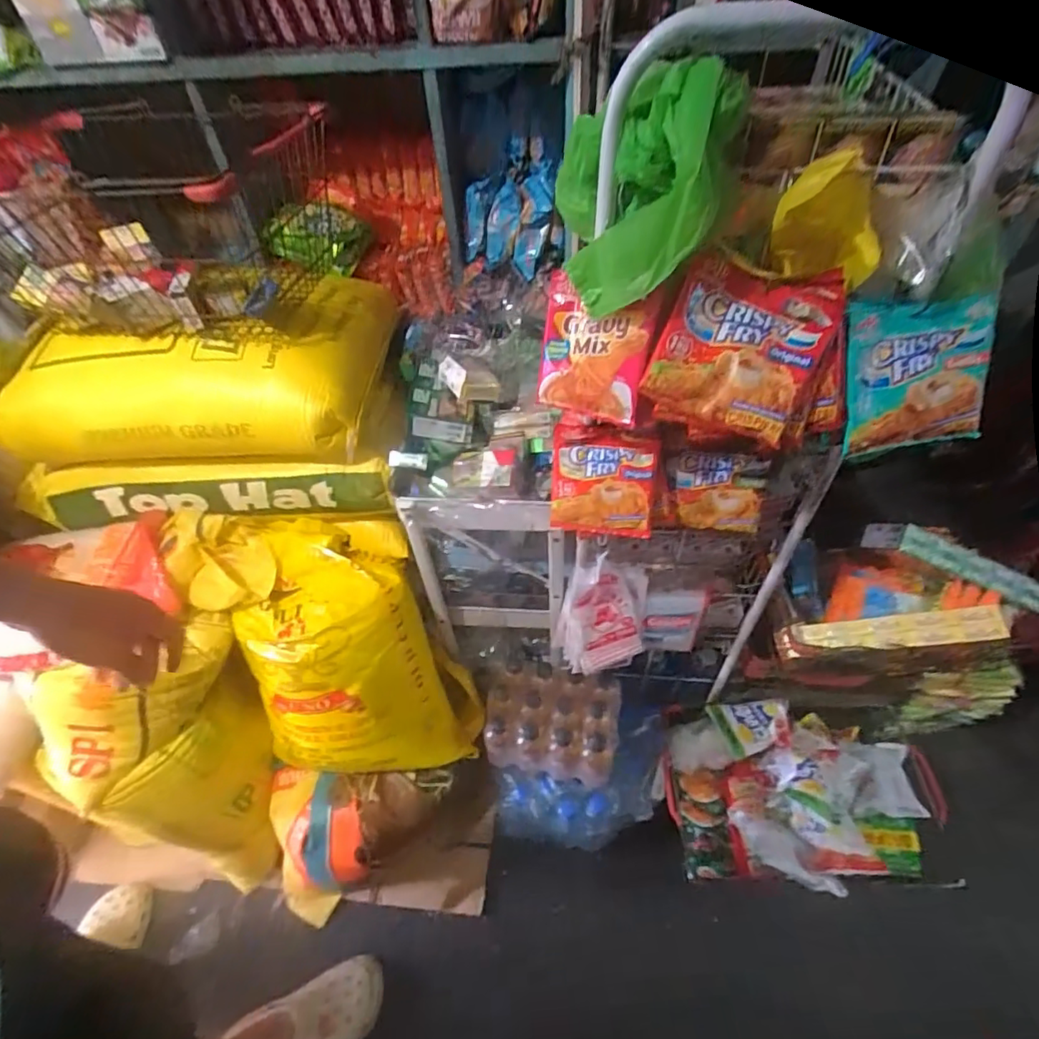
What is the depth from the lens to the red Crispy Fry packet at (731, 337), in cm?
49.6
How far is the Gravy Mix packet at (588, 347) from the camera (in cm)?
53.4
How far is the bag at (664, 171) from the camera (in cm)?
45.9
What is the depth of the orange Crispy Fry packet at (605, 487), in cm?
65.2
